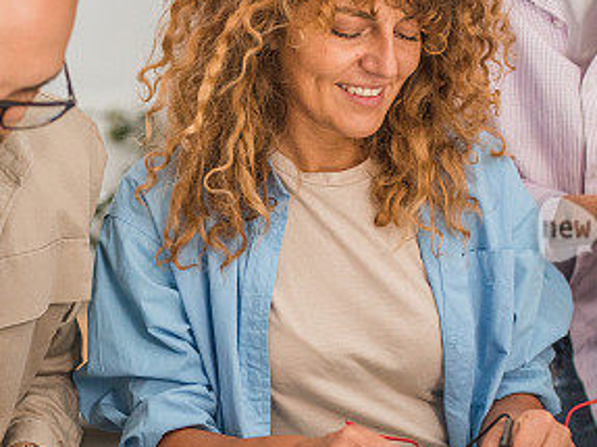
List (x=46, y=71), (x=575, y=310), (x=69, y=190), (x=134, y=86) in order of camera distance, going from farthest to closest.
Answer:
1. (x=134, y=86)
2. (x=575, y=310)
3. (x=69, y=190)
4. (x=46, y=71)

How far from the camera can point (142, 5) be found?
4313mm

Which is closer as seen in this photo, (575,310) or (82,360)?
(82,360)

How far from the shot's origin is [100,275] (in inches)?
70.9

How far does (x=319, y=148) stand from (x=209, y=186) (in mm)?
188

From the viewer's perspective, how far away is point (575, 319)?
238 cm

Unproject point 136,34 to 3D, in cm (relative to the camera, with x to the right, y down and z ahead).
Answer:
(-54, -63, 431)

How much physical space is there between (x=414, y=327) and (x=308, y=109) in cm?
34

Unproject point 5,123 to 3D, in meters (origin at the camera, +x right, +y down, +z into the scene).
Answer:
(-0.31, -0.11, 1.35)

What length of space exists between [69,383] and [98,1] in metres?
2.64

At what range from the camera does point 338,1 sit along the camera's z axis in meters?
1.71

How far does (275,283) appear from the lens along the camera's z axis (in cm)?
181

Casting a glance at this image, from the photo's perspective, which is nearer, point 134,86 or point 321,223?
point 321,223

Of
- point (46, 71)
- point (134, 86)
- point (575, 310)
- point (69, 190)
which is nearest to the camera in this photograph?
point (46, 71)

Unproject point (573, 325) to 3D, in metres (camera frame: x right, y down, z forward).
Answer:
(0.49, 0.18, 2.38)

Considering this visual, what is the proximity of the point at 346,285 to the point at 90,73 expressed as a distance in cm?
261

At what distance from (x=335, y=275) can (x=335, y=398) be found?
0.17m

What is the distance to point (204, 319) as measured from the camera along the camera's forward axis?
5.89ft

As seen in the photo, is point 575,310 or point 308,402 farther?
point 575,310

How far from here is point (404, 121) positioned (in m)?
1.88

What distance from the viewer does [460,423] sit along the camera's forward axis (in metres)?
1.82

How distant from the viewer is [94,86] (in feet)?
14.0

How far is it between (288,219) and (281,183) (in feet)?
0.17
